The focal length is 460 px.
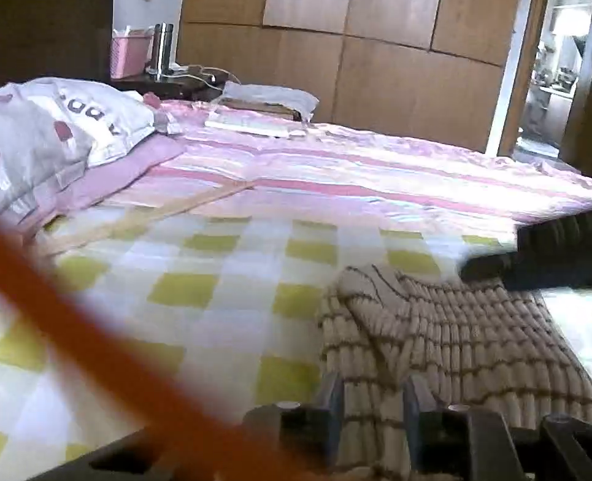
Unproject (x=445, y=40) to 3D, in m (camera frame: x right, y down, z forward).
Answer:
(0.693, -1.004, 2.027)

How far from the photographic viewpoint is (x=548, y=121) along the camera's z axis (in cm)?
498.0

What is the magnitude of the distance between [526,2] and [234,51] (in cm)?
169.3

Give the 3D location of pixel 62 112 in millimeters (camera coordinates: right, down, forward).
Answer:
(-360, -197, 617)

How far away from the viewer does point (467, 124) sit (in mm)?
2193

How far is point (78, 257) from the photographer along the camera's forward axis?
1.414ft

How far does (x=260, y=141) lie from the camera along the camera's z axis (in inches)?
39.55

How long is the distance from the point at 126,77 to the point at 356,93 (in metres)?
1.191

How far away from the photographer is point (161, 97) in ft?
4.381

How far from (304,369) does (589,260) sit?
21.2 cm

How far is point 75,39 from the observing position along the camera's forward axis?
1.065 metres

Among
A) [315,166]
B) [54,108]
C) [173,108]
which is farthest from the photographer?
[173,108]

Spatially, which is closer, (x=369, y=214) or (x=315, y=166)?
(x=369, y=214)

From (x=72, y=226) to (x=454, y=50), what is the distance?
2.073 meters

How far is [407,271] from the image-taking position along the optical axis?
0.474 meters

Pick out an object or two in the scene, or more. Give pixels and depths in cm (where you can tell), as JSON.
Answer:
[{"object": "green-and-white checked sheet", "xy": [223, 294], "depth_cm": 39.4}, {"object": "orange cable", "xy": [64, 294]}, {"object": "pink striped blanket", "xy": [370, 172], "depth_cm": 85.1}]

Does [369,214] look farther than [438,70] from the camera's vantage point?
No

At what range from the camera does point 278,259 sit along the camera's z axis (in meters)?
0.468
